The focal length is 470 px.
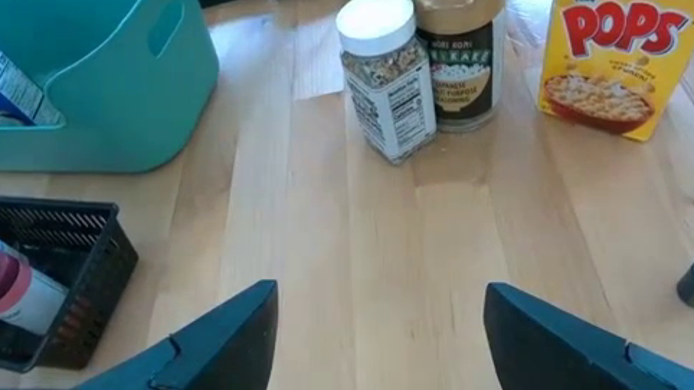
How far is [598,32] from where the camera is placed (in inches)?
10.67

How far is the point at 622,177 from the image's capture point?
0.29 m

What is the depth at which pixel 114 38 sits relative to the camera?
0.30 m

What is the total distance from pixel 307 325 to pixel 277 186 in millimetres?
117

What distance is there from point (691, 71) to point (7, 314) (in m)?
0.48

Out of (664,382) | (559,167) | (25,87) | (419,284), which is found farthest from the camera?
(25,87)

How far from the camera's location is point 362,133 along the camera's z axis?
0.37 metres

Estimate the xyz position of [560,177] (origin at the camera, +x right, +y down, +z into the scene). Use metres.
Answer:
(0.138, -0.011, 0.304)

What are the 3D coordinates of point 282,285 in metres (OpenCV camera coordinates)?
(-0.042, 0.060, 0.304)

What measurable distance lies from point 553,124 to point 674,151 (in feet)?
0.24

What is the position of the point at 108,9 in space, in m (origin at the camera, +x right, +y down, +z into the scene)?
(-0.236, -0.183, 0.462)

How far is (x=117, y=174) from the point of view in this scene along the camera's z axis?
0.41 metres

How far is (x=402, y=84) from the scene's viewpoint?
0.29 metres

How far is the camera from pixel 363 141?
0.36 meters

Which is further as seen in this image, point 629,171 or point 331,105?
point 331,105

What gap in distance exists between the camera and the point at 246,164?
377mm

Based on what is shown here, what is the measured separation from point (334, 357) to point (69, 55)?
1.513 feet

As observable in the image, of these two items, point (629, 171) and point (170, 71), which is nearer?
point (629, 171)

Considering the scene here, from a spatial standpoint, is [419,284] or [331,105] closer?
[419,284]

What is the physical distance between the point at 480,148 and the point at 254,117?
0.19 metres

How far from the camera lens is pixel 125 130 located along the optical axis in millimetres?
349

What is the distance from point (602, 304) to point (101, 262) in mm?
302

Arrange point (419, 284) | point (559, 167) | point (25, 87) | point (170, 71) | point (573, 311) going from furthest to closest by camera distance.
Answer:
1. point (25, 87)
2. point (170, 71)
3. point (559, 167)
4. point (419, 284)
5. point (573, 311)
